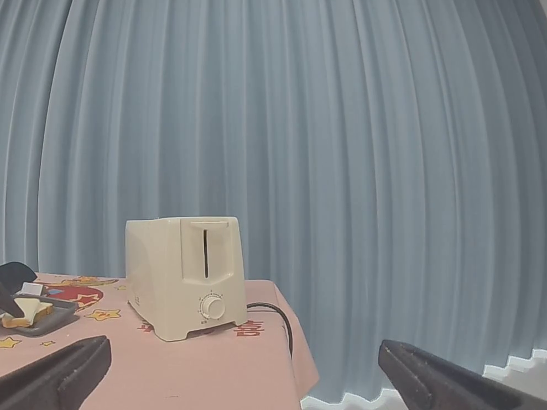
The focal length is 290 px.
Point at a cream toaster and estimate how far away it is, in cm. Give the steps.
Pixel: (182, 262)
Edges: (180, 217), (189, 331)
Size in the image = sqrt((189 - 180)**2 + (331 - 217)**2) = 114 px
Real size ~ 15.2 cm
Distance from the camera = focal length * real size / size in the image = 290 * 15.2 / 114 = 38.7 cm
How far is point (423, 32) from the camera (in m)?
1.263
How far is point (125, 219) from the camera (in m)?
1.253
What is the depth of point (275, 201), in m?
1.262
